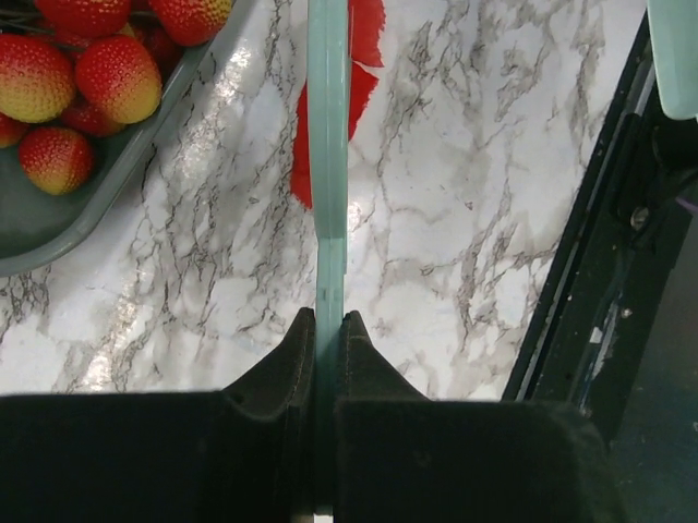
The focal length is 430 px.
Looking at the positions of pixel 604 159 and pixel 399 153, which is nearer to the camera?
pixel 399 153

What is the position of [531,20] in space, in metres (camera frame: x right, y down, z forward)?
(0.163, -0.224, 0.383)

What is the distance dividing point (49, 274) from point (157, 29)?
0.16 meters

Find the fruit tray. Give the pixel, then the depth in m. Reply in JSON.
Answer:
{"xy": [116, 170], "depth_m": 0.214}

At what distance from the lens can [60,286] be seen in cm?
26.3

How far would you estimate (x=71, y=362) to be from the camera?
0.875 ft

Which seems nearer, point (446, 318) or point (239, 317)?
point (239, 317)

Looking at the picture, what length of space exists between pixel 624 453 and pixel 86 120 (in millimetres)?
564

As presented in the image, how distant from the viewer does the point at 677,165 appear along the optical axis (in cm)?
42.8

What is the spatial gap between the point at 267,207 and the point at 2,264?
155 millimetres

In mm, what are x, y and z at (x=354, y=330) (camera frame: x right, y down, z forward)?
(1, 17, 116)

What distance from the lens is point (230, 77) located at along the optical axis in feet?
0.96

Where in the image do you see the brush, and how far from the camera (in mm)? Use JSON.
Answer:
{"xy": [328, 163], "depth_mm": 111}

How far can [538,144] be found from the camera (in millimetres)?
392

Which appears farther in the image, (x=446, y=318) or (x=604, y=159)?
(x=604, y=159)

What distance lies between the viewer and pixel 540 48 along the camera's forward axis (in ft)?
1.27

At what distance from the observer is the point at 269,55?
30.2cm

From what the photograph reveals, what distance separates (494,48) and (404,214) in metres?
0.17

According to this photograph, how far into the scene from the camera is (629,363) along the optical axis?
0.45 metres
